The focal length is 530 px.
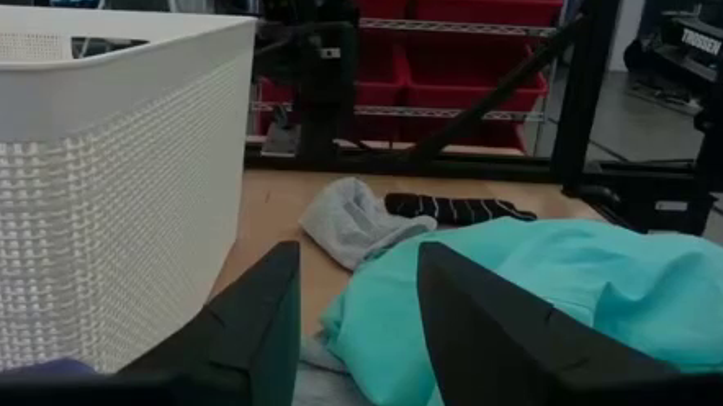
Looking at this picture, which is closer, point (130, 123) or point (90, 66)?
point (90, 66)

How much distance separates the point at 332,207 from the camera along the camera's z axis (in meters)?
0.560

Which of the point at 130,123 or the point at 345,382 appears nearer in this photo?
the point at 130,123

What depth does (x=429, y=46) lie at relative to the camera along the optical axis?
2.126m

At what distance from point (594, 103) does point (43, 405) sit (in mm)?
812

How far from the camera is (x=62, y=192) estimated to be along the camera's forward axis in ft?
0.569

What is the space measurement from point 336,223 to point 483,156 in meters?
0.371

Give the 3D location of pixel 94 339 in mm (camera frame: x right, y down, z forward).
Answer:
(-108, 55, 208)

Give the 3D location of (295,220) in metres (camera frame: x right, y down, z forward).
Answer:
(-0.075, 0.019, 0.591)

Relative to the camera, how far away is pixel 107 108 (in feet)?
0.604

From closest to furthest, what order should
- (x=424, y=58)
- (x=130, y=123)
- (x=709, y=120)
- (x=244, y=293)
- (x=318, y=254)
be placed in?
(x=244, y=293) → (x=130, y=123) → (x=318, y=254) → (x=709, y=120) → (x=424, y=58)

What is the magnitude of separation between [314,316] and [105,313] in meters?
0.219

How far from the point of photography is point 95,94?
17.4cm

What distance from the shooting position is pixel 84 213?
18.4 centimetres

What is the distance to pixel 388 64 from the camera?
206.7cm

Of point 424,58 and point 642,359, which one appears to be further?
point 424,58

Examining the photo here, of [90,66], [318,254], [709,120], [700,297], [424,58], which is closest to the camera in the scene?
[90,66]

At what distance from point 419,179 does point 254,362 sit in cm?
71.1

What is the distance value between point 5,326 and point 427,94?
1.975 m

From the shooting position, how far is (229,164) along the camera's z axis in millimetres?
421

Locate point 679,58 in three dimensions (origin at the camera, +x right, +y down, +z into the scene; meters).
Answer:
(0.449, -0.206, 0.774)

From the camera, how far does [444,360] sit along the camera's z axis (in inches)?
3.79

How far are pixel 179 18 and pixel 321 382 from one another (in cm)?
35.3
